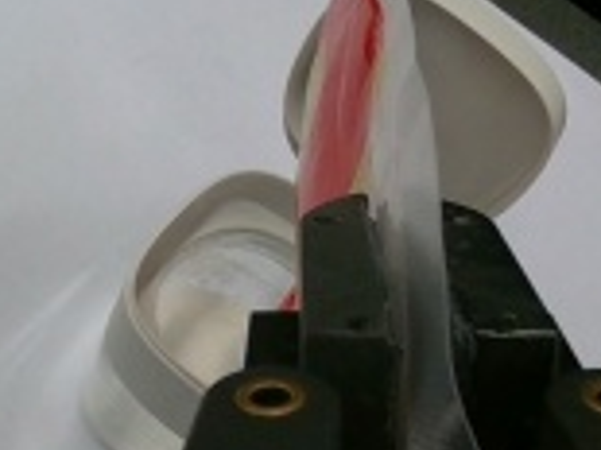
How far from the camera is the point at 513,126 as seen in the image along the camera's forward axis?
0.219 meters

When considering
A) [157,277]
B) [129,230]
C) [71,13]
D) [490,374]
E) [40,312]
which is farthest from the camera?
[71,13]

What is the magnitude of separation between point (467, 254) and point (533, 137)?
0.128 m

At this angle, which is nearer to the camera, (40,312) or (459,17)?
(459,17)

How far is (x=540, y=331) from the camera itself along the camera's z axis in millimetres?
84

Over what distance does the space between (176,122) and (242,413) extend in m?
0.321

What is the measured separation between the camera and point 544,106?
0.213m

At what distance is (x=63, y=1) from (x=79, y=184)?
9.8 cm

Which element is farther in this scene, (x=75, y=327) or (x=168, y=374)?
(x=75, y=327)

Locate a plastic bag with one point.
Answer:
[366,44]

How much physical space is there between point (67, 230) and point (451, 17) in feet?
0.636

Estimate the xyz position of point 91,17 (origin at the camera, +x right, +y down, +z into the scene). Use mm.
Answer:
(-97, -96, 397)

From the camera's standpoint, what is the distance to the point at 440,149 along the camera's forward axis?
9.19 inches

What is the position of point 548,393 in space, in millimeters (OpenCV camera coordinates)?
(23, 15, 76)

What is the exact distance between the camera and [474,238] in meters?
0.108

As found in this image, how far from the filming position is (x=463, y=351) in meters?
0.086

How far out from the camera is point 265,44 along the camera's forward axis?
16.67 inches

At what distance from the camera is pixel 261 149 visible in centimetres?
39.3
